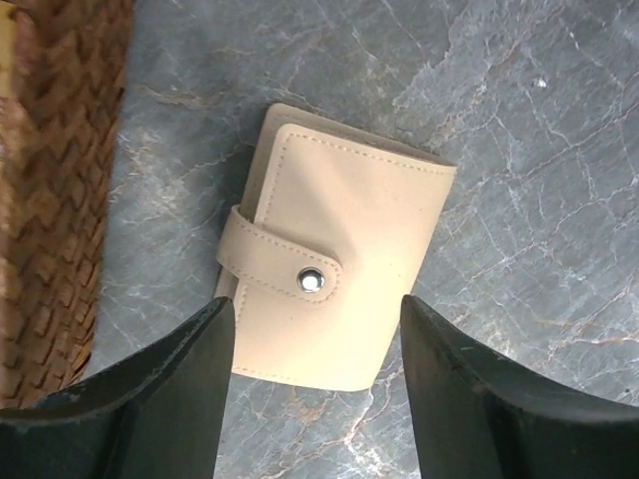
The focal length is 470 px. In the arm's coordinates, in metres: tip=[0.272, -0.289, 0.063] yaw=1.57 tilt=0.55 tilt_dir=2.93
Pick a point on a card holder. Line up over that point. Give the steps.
Card holder: at (329, 229)
Spot straight below the gripper: (308, 279)
Gap right in the image ≈ 0.008 m
Gap up in the image ≈ 0.017 m
Image right, in the arm's axes = (cos(yaw), sin(yaw)) = (cos(1.57), sin(1.57)) = (0.001, 1.000)
Image up, in the arm's axes = (-sin(yaw), cos(yaw)) = (-1.000, 0.001)
Move = gap right × image right + gap up × image up = 0.008 × (0.001, 1.000) + 0.017 × (-1.000, 0.001) = (-0.017, 0.008) m
Goal = tip + move = (0.272, -0.289) + (-0.017, 0.008) = (0.255, -0.281) m
Distance to move = √((-0.017)² + 0.008²) = 0.019 m
Lined up before moving (within 0.02 m)? 0.019 < 0.02, so yes
